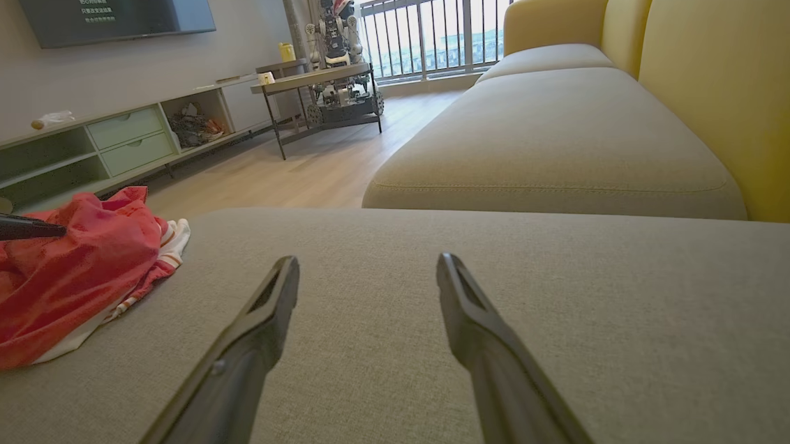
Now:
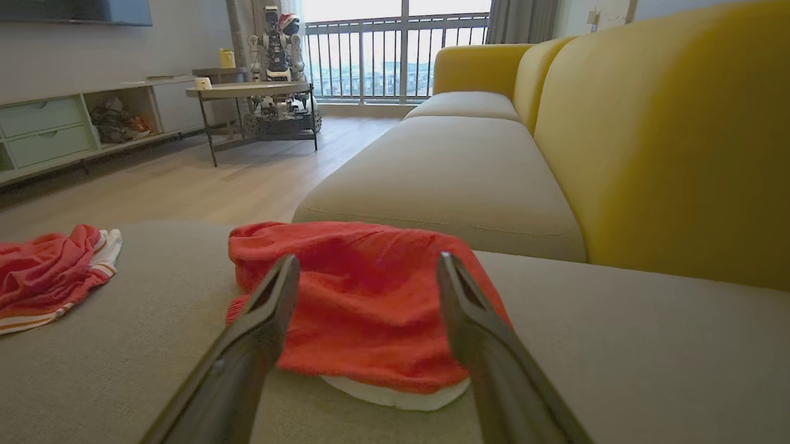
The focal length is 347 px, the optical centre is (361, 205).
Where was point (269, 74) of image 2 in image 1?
[328, 61]
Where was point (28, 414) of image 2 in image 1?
[79, 428]
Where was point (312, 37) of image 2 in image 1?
[369, 18]
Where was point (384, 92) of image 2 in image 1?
[447, 64]
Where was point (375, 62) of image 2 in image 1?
[435, 33]
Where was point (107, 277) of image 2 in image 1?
[172, 269]
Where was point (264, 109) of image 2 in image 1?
[326, 98]
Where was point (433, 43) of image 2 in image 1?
[500, 2]
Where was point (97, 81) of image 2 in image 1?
[172, 90]
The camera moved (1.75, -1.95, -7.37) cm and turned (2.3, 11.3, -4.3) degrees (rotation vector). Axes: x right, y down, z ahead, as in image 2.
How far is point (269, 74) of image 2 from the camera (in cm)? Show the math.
Match in image 1: (328, 61)
Lens distortion: small
With the camera's turn undone = (328, 61) rotated by (-2.3, -11.3, 4.3) degrees = (269, 68)
Shift in y = 68 − 74 = -6 px, too small to triangulate
Depth ≈ 255.1 cm
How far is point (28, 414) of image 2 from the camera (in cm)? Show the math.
Match in image 1: (79, 428)
Lens distortion: too large to triangulate
Depth ≈ 23.5 cm
